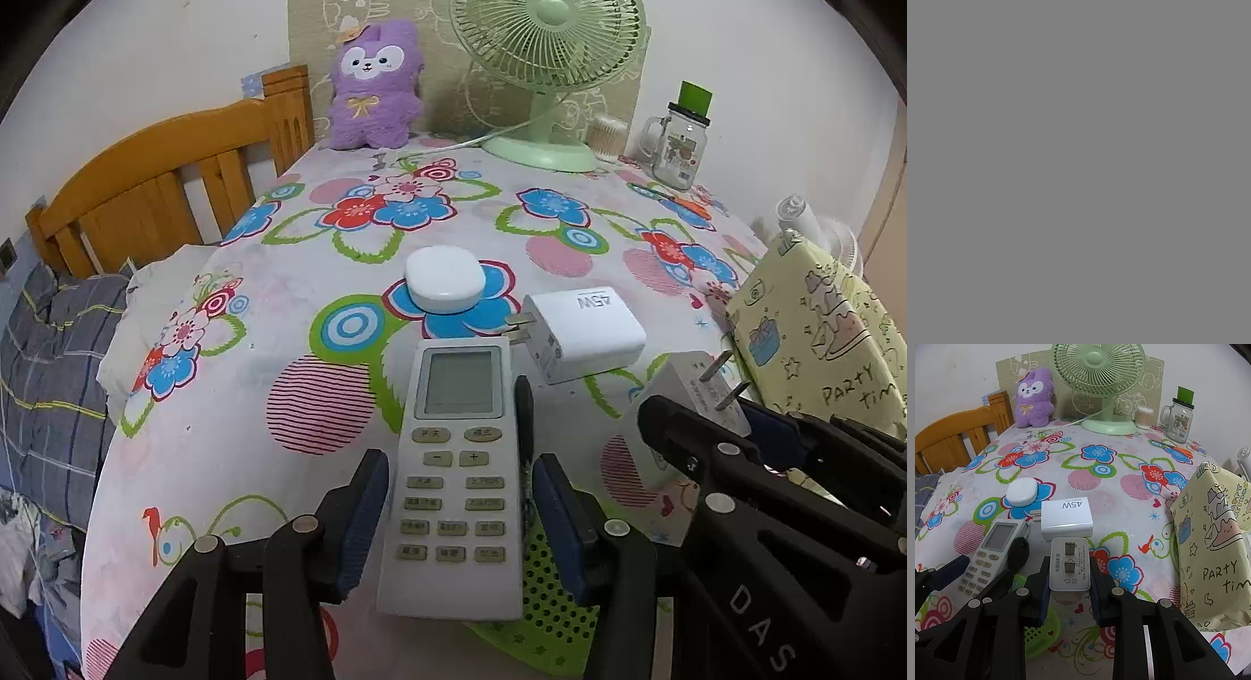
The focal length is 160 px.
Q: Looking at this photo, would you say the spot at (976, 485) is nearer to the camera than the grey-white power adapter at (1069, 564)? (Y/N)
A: N
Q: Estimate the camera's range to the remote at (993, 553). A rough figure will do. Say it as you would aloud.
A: one hundred thirty-seven millimetres
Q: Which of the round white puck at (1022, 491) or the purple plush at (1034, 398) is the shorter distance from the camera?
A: the round white puck
